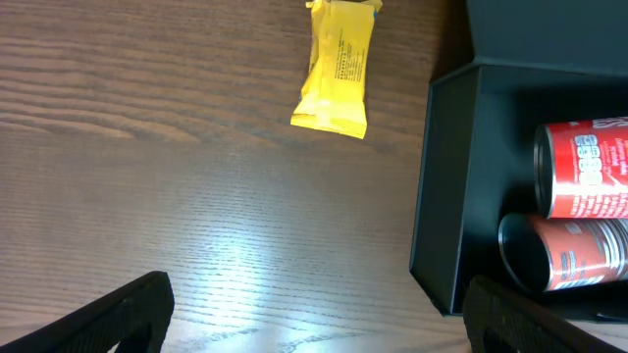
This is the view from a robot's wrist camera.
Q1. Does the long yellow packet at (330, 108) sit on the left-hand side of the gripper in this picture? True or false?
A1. False

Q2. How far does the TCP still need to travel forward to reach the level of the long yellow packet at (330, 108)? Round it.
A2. Approx. 19 centimeters

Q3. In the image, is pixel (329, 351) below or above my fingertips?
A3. Below

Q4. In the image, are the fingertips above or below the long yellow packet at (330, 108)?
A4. Below

